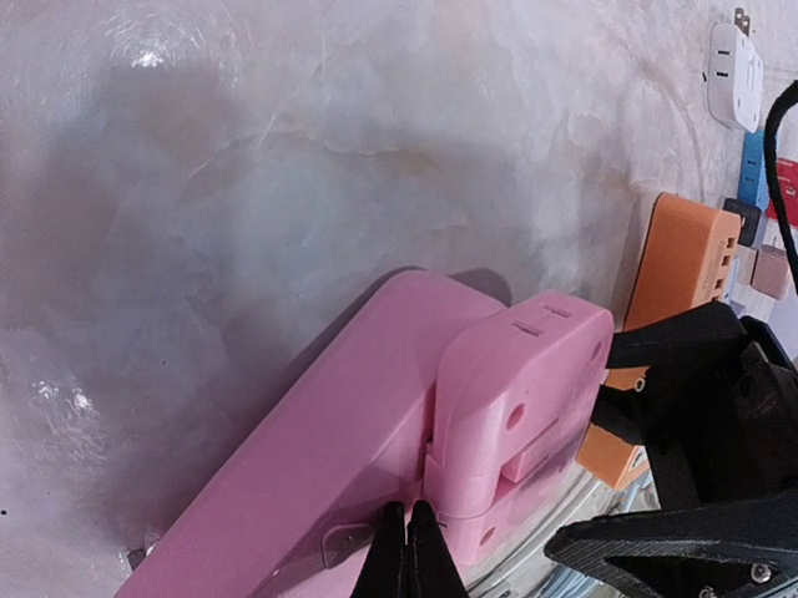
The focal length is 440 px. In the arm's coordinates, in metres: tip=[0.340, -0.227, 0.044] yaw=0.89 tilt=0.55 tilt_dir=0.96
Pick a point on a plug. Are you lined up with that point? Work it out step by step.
Plug: pixel (518, 399)
Spot straight below the gripper: (334, 427)
Gap right in the picture ≈ 0.019 m
Gap up in the picture ≈ 0.034 m
Picture right, in the arm's axes = (cos(yaw), sin(yaw)) = (cos(0.89), sin(0.89)) = (0.629, 0.777)
Picture up, in the arm's axes = (-sin(yaw), cos(yaw)) = (-0.777, 0.629)
Move = gap right × picture right + gap up × picture up = 0.019 × (0.629, 0.777) + 0.034 × (-0.777, 0.629) = (-0.014, 0.036) m
Target = tip + move = (0.340, -0.227) + (-0.014, 0.036) = (0.326, -0.191) m
Distance to move = √((-0.014)² + 0.036²) = 0.039 m
Lined up (within 0.02 m)? 0.039 ≥ 0.02, so no
